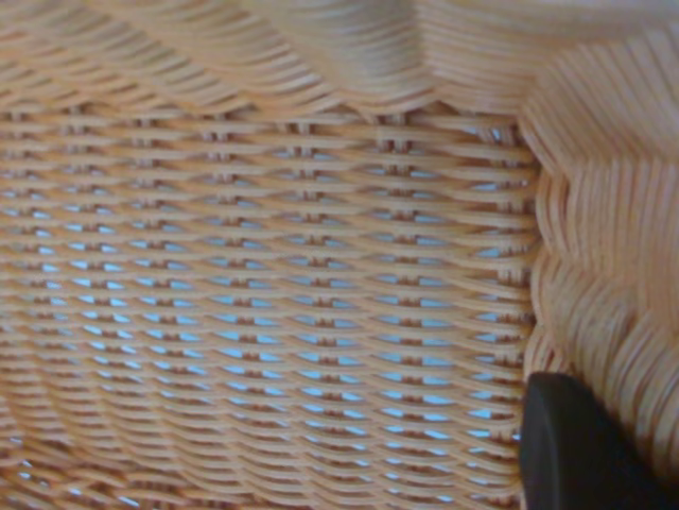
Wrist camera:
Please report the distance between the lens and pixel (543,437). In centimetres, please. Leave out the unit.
10.7
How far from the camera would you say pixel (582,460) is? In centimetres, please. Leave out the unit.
9.4
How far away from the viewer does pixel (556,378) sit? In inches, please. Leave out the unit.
4.7
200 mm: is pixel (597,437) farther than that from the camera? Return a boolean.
false
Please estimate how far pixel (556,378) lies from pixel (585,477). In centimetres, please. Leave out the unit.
3.2
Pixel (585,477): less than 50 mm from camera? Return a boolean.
false
